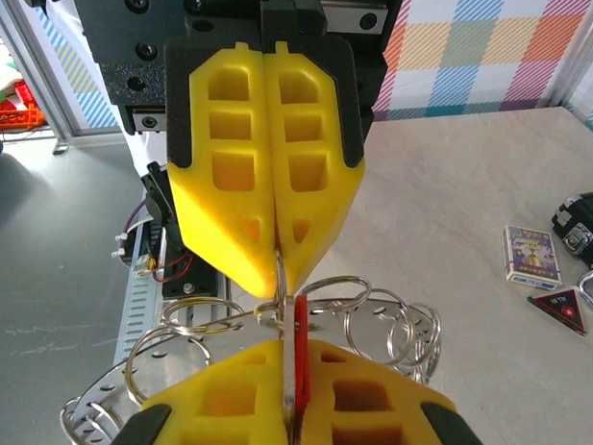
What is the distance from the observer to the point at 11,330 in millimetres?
445

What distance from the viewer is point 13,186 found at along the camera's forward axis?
0.62 meters

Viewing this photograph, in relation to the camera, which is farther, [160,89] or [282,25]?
[160,89]

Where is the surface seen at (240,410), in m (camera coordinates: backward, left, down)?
(-0.072, 0.011, 0.036)

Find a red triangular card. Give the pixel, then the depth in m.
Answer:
[562, 306], 0.469 m

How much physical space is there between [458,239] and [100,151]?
63.0cm

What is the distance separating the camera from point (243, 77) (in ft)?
0.33

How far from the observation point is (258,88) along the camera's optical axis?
98 millimetres

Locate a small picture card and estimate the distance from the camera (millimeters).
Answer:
[531,253], 510 millimeters

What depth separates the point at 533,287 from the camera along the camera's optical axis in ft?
1.62

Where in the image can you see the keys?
(298,358)

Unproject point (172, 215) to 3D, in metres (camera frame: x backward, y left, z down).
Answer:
(-0.436, 0.144, -0.008)

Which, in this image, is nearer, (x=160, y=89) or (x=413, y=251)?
(x=160, y=89)

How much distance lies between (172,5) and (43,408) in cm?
44.5

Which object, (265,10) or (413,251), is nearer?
(265,10)

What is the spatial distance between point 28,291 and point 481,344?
0.57 metres

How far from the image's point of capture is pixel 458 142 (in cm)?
70.8

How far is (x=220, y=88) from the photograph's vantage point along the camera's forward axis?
0.327 ft

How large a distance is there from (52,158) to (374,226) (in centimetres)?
58.0

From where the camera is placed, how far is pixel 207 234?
96 millimetres
